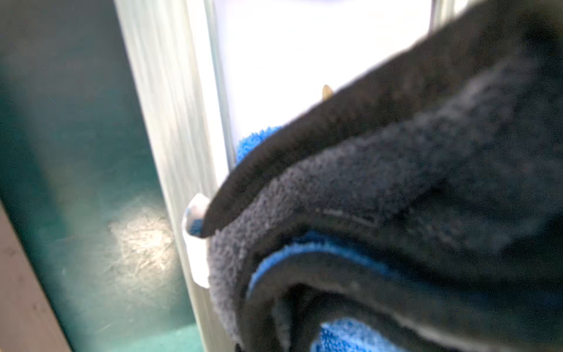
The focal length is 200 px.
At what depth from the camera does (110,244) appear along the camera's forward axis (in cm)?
10.4

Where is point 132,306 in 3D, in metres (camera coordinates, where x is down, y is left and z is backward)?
(0.070, 0.088, -0.118)

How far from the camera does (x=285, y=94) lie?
10.5 cm

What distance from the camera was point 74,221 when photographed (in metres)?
0.096

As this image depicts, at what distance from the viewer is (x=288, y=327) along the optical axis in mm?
61

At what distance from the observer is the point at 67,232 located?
96mm

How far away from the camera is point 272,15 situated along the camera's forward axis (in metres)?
0.091

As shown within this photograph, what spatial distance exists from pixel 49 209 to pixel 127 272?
0.047 m

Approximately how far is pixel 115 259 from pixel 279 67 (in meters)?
0.130

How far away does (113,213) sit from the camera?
0.329 ft

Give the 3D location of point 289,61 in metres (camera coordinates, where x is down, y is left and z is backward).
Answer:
(-0.058, -0.006, -0.102)

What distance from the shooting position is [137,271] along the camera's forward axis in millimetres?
114

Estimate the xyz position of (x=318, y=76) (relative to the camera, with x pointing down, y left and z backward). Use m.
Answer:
(-0.053, -0.021, -0.106)

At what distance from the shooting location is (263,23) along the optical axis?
92 mm
